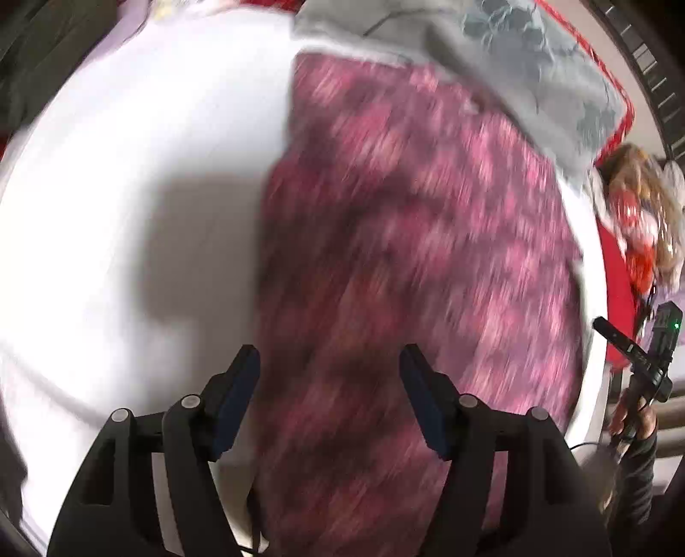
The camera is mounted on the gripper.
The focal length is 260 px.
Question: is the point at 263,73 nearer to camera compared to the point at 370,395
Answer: no

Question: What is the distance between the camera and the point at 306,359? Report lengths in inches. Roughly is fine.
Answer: The camera is 6 in from the point at 306,359.

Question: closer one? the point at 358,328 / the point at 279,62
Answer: Should be the point at 358,328.

